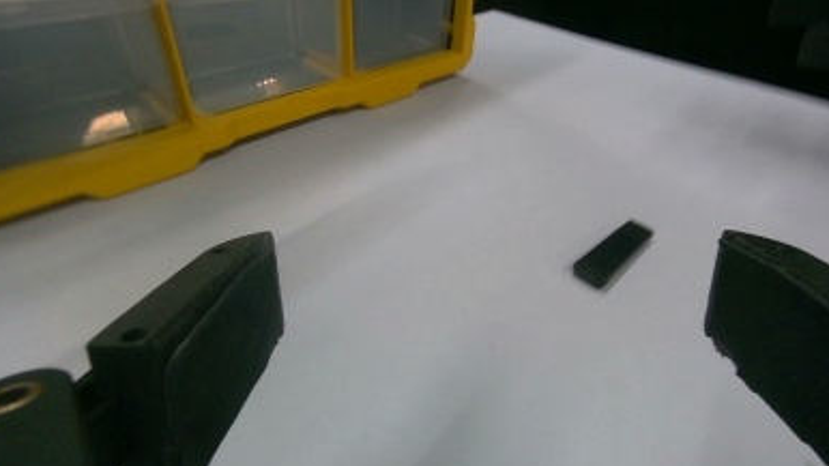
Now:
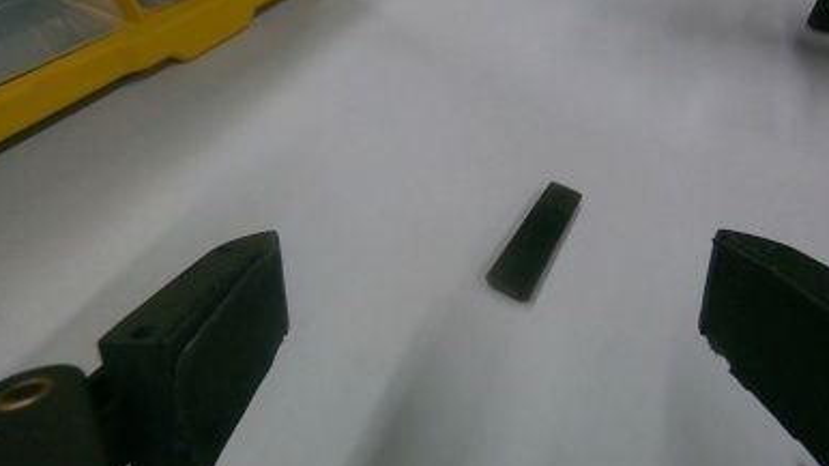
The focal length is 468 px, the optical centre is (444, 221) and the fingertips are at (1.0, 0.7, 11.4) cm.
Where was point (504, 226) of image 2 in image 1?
[589, 242]
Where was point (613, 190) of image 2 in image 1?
[681, 235]
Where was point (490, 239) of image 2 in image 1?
[578, 247]
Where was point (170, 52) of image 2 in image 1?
[360, 100]
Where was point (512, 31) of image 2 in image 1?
[612, 124]
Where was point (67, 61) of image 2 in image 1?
[307, 92]
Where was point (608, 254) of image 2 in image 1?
[671, 275]
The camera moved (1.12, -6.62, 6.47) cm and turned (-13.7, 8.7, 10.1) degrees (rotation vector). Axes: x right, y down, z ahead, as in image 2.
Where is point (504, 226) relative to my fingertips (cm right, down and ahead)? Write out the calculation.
In image 1: (589, 242)
Lens distortion: small
With the camera's turn undone = (589, 242) rotated by (13.7, -8.7, -10.1) degrees = (508, 111)
Parallax in y = 111 − 226 = -115 px
Pixels from centre = 111 − 221 = -110 px
Depth = (focal length × move down − pixels from centre × move ahead) / parallax = (468 × (-6.62) − (-110) × 6.47) / (-115) = (-3098.16 − (-711.7)) / (-115) = -2386.46 / (-115) = 20.8 cm
Right of the camera = (x − centre x) × depth / focal length = (504 − 444) × 20.8 / 468 = 2.7 cm
Down from the camera = (y − centre y) × depth / focal length = (226 − 221) × 20.8 / 468 = 0.2 cm
From the fingertips = (right, down, depth) − fingertips = (2.7, 0.2, 20.8) − (1.0, 0.7, 11.4) = (1.7, -0.5, 9.4) cm
Would the fingertips close on that exact spot? no
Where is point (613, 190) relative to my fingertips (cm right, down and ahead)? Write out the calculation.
In image 1: (681, 235)
Lens distortion: small
With the camera's turn undone = (681, 235) rotated by (13.7, -8.7, -10.1) degrees = (592, 90)
Parallax in y = 90 − 190 = -100 px
Pixels from centre = 90 − 221 = -131 px
Depth = (focal length × move down − pixels from centre × move ahead) / parallax = (468 × (-6.62) − (-131) × 6.47) / (-100) = (-3098.16 − (-847.57)) / (-100) = -2250.59 / (-100) = 22.5 cm
Right of the camera = (x − centre x) × depth / focal length = (613 − 444) × 22.5 / 468 = 8.1 cm
Down from the camera = (y − centre y) × depth / focal length = (190 − 221) × 22.5 / 468 = -1.5 cm
From the fingertips = (right, down, depth) − fingertips = (8.1, -1.5, 22.5) − (1.0, 0.7, 11.4) = (7.1, -2.2, 11.1) cm
Would the fingertips close on that exact spot? no
